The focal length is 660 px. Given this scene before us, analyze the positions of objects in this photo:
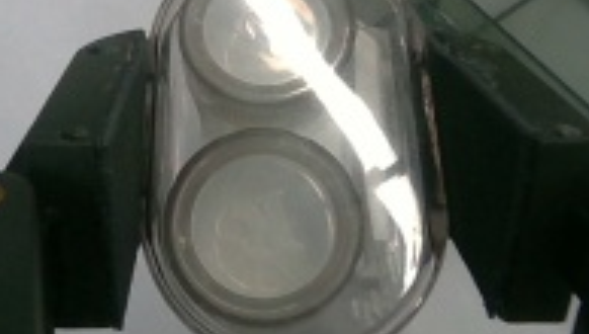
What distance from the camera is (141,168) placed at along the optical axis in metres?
0.089

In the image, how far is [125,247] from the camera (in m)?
0.083

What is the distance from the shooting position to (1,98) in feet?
0.536

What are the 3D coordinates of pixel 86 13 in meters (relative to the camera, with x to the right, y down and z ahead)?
(-0.057, -0.042, 0.174)

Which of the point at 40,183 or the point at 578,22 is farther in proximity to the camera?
the point at 578,22

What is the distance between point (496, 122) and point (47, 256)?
53 millimetres

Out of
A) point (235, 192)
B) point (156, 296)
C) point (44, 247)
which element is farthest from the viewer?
point (156, 296)

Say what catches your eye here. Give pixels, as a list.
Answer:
- clear capsule (289, 150)

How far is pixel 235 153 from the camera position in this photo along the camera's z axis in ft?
0.282

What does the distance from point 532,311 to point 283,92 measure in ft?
0.131

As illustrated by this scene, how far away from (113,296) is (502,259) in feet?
0.151

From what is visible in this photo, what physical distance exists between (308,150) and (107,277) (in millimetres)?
28

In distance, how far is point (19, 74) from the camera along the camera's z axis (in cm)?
16.6

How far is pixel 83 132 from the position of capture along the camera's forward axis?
7.4cm

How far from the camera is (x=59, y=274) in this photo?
2.96 inches

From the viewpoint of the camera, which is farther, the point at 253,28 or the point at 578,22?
the point at 578,22

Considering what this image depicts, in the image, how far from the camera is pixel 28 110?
0.162 metres

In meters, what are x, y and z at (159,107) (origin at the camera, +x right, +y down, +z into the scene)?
(-0.019, -0.008, 0.093)
